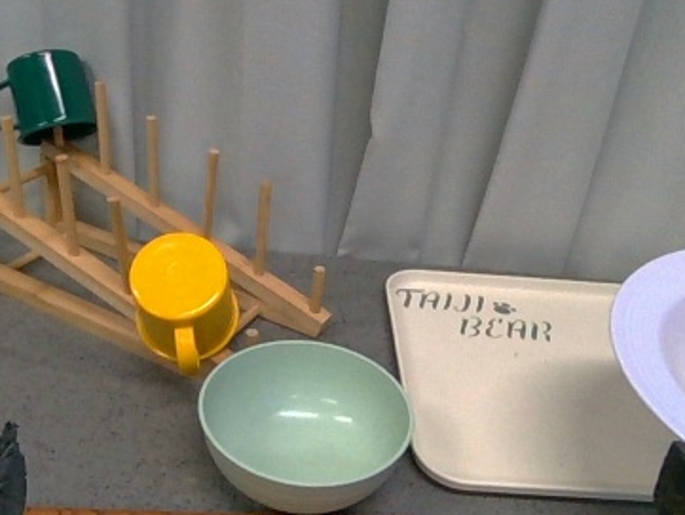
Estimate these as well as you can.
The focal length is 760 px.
(1) Can you tell how far point (427, 242) is from the camera in cm?
Solution: ~77.0 centimeters
(2) Give me the depth of point (135, 171). Measure in cm.
Solution: ~72.9 centimeters
(3) Could you estimate how far point (627, 177) is from the camera in cm?
Solution: ~73.5 centimeters
(4) Looking at this photo, what's the depth of point (171, 202) in cm?
Solution: ~73.8 centimeters
(5) Looking at this photo, what's the depth of point (610, 221) in cm?
Solution: ~75.7 centimeters
